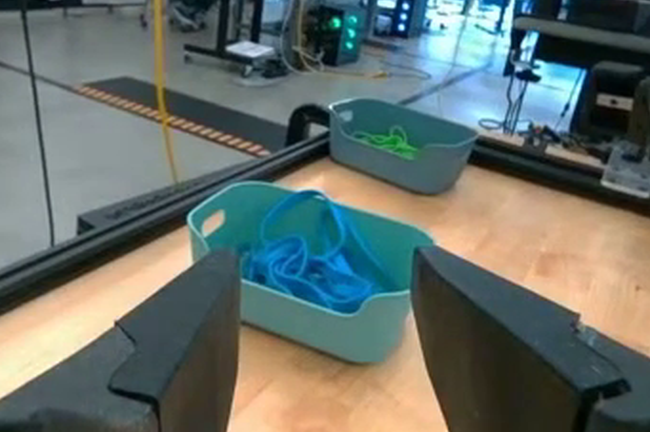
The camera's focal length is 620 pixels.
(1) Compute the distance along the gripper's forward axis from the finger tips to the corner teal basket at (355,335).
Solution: 21.3cm from the fingertips.
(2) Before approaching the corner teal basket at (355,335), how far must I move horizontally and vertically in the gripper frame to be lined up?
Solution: You'd move 3.9cm right and 15.6cm down.
